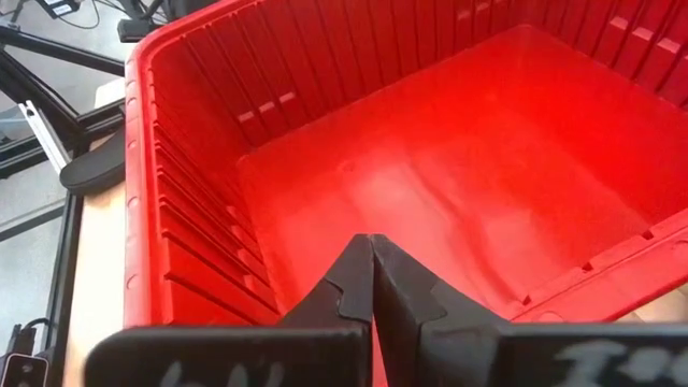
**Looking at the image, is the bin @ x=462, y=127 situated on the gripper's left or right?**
right

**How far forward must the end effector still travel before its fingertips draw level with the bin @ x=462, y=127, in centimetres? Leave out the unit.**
39.0

